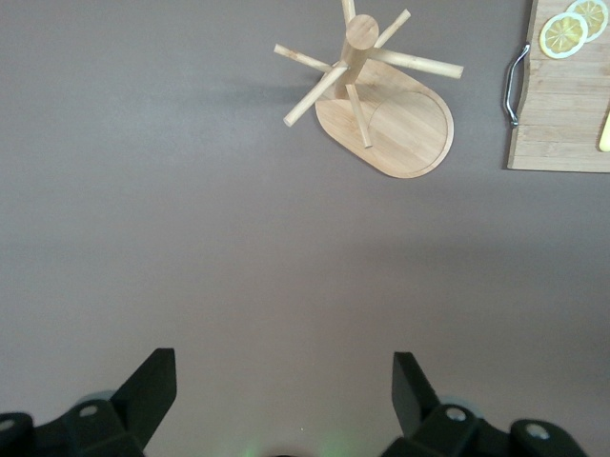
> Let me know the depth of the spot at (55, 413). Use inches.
27.5in
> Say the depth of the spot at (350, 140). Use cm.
56.2cm
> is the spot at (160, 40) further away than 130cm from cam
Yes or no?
no
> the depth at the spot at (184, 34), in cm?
54.4cm
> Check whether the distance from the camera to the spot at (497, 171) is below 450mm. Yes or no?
no
